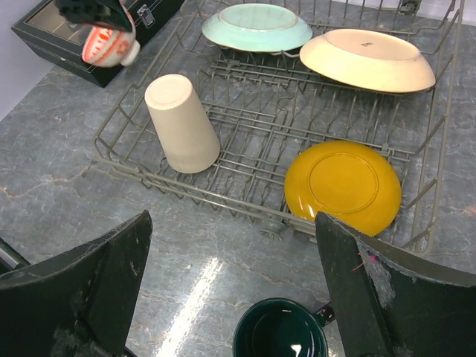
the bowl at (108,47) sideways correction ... 201mm to the left
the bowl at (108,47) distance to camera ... 461mm
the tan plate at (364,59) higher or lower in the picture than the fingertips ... higher
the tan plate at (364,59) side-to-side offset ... 170mm to the right
